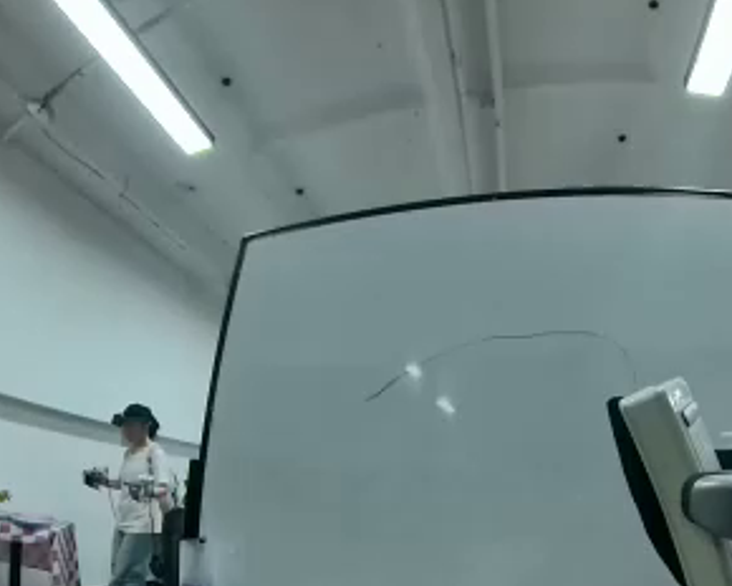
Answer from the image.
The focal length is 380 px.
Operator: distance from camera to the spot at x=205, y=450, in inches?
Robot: About 31.5 in.
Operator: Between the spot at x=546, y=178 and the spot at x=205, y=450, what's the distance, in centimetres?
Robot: roughly 328.4 cm
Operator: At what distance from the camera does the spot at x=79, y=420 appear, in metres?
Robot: Maybe 2.739 m.
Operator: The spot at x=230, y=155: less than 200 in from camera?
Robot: yes
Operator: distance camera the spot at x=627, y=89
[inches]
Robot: About 91.3 in.
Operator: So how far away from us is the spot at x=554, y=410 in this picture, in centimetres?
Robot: Roughly 57.3 cm.
